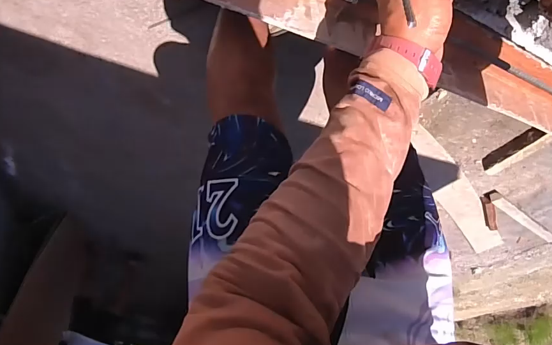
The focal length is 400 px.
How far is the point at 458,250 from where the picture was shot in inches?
90.51

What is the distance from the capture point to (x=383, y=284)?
1.591ft

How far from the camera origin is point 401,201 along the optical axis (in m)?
0.530

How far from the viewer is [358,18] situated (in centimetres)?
45.3

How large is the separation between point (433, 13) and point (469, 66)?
251 millimetres

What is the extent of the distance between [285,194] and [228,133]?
202 mm

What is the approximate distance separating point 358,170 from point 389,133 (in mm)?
40

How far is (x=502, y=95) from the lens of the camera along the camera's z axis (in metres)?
0.516

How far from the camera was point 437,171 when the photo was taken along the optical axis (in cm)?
151.3

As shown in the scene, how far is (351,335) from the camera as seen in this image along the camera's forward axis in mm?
459

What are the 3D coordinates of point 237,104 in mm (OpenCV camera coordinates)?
(-53, -88, 520)

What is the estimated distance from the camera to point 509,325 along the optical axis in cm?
658.0

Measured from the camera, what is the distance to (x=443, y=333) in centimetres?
46.3

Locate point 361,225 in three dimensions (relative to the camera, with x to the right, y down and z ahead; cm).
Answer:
(6.6, 4.3, 30.5)

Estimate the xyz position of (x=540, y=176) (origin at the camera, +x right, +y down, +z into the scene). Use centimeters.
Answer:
(122.6, 5.6, 155.3)
